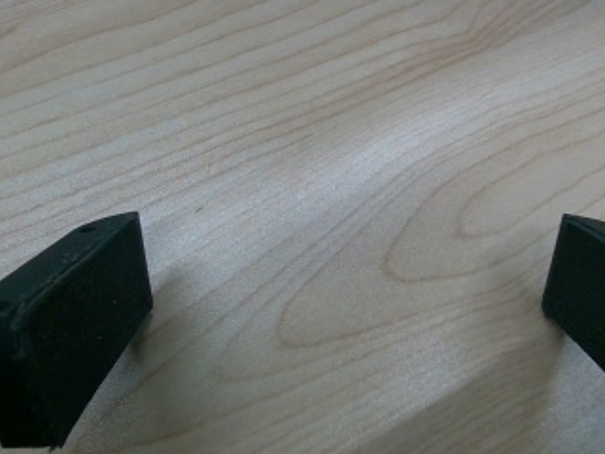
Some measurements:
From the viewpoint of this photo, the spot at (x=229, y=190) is 10.8 centimetres away.
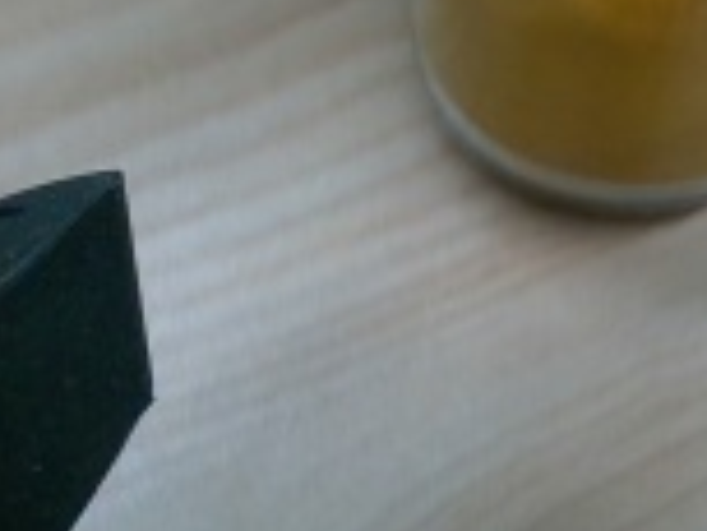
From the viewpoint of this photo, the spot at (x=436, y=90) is 15.9 centimetres away.
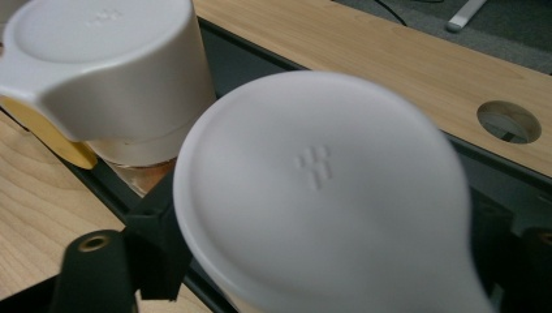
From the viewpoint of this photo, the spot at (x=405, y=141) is 7.4 centimetres away.
